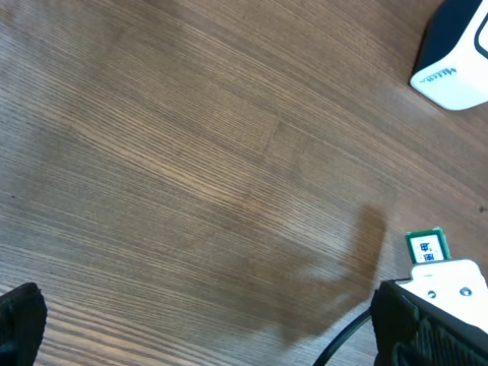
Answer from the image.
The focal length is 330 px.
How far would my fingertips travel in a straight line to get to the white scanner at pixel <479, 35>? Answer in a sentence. From the fingertips, the distance to the white scanner at pixel <479, 35> comes to 398mm.
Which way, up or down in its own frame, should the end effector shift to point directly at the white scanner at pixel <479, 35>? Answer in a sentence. To aim directly at the white scanner at pixel <479, 35>, the end effector must shift, in its own frame, up.
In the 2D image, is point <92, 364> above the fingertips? No.
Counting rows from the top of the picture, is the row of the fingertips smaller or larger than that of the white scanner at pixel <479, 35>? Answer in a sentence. The row number is larger for the fingertips.
